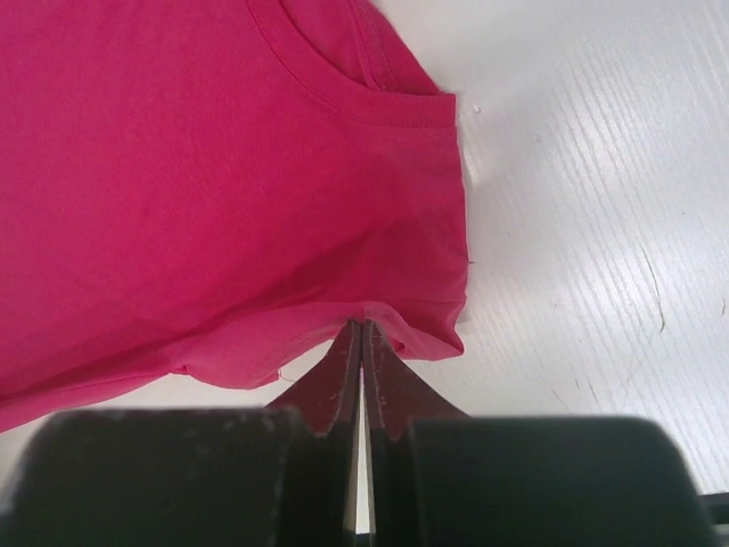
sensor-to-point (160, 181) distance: 32.4cm
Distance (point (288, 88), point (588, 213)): 18.2cm
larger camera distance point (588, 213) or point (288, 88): point (288, 88)
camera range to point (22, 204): 38.5cm
